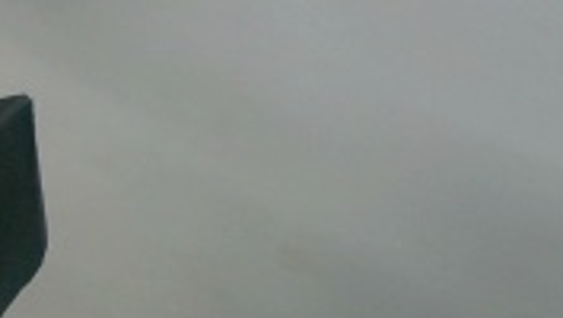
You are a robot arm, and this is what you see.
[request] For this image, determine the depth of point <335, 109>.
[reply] About 7.8 in from the camera.
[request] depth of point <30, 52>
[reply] It's about 8.6 in away.
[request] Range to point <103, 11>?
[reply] That's 8.8 in.
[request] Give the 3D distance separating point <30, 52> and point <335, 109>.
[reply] ~3.9 in
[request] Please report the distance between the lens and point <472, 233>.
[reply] About 7.0 in.
